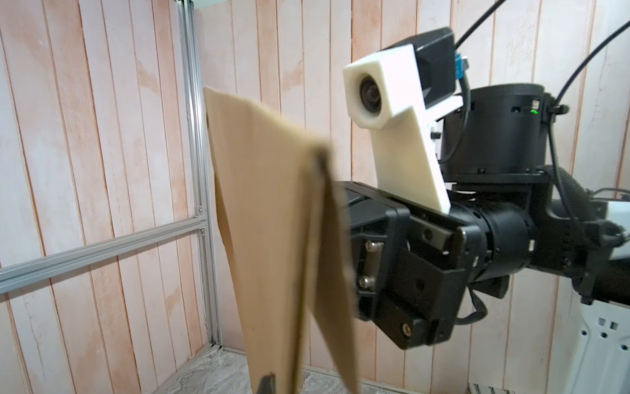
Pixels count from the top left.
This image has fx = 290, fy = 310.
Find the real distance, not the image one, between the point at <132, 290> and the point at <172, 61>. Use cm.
roughly 57.3 centimetres
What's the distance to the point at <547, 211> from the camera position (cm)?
roughly 21.9 centimetres
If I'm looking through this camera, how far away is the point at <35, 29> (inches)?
roughly 18.3 inches
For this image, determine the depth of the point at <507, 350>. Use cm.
roughly 69.1 centimetres
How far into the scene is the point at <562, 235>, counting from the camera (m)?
roughly 0.221 metres
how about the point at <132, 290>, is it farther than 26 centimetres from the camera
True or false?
true
